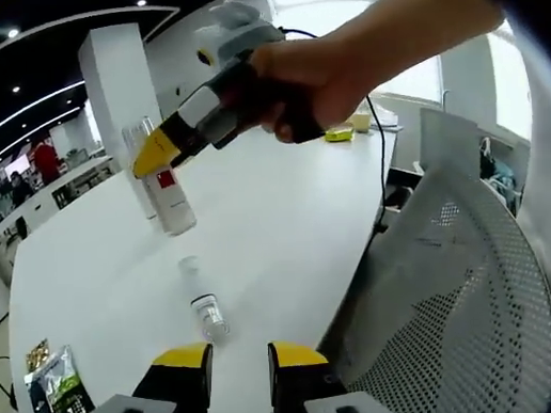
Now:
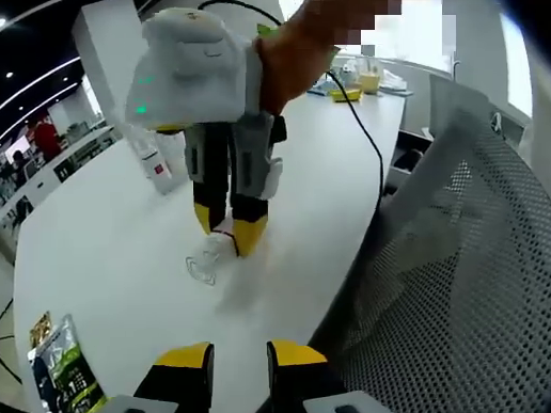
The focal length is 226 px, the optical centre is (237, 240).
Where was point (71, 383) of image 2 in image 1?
[69, 409]
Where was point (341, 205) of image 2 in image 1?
[332, 247]
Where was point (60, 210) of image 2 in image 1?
[58, 238]
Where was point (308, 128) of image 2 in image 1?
[302, 170]
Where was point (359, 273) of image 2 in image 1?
[349, 311]
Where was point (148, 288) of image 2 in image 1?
[148, 324]
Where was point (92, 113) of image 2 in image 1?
[92, 140]
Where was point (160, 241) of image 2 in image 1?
[159, 279]
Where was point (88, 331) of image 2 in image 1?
[87, 360]
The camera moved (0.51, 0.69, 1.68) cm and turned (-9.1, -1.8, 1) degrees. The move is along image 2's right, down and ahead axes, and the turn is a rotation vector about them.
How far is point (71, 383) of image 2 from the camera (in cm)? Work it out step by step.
Same point in image 1: (69, 409)
Lens distortion: too large to triangulate
Depth by eye ~ 16.8 cm
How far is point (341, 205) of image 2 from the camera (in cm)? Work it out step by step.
Same point in image 1: (332, 247)
Lens distortion: too large to triangulate
Depth by eye ~ 27.0 cm
